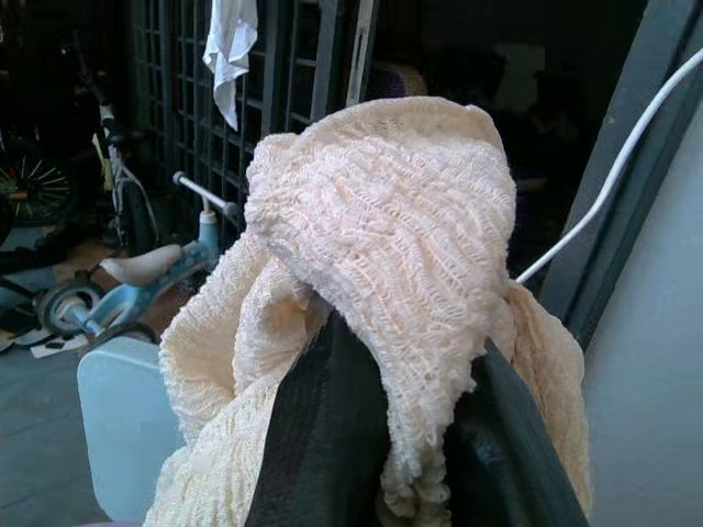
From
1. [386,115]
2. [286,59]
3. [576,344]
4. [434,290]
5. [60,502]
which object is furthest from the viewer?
[286,59]

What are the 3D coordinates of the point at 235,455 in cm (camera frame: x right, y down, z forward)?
(-2.2, 3.6, 8.2)

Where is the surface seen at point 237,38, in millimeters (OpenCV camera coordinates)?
(-281, -534, 1073)

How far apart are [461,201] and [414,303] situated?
2.0 cm

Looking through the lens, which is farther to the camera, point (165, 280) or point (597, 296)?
point (165, 280)

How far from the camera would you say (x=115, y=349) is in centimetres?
36.7

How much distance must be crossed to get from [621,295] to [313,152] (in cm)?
63.7

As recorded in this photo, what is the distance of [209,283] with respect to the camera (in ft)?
0.372

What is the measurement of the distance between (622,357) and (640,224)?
19.3 cm

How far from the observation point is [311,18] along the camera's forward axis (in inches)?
41.05

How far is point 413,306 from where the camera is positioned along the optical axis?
0.060 metres

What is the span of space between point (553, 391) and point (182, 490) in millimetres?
78

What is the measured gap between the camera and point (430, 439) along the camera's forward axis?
0.186ft

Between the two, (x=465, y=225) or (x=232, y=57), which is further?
(x=232, y=57)

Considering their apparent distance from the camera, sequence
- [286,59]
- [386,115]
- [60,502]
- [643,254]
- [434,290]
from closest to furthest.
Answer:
[434,290] → [386,115] → [643,254] → [60,502] → [286,59]

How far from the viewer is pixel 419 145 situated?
0.078 meters

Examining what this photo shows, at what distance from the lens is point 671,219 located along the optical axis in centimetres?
53.5

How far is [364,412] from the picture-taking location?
0.057m

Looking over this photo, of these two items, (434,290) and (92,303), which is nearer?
(434,290)

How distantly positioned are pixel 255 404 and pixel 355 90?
1074 millimetres

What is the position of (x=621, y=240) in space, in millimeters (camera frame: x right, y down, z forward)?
(327, -22, 542)

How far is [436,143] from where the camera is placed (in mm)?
80

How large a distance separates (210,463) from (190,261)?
1299 mm
